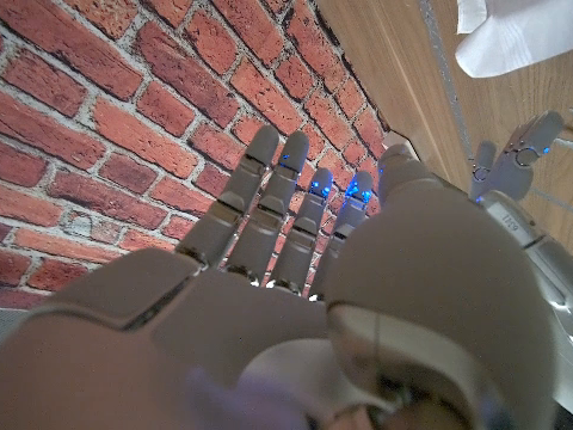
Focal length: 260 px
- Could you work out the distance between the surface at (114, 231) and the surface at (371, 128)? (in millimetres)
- ~669 mm
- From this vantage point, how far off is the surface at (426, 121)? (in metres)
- ~0.543 m
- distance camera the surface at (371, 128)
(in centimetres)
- ~73.6 cm
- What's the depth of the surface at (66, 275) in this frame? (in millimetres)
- ~591 mm
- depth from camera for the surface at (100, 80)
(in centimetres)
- ~43.5 cm
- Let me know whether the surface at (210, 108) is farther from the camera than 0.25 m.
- yes
